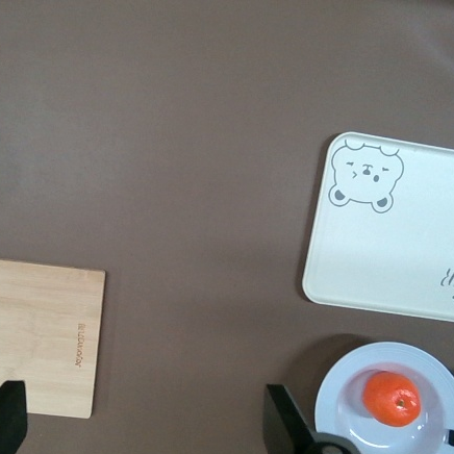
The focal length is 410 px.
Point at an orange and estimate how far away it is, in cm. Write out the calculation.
Location: (391, 398)
Edges: (377, 418), (408, 378)
Span in the image = √((408 - 377)² + (418 - 378)²) = 51 px
True span ≈ 8.0 cm
Depth = focal length · true span / span in the image = 410 · 8.0 / 51 = 64.3 cm
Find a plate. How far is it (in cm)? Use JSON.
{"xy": [354, 401], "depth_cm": 66.0}
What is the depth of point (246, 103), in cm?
59.7
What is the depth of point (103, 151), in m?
0.60
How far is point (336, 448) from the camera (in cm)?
10.6
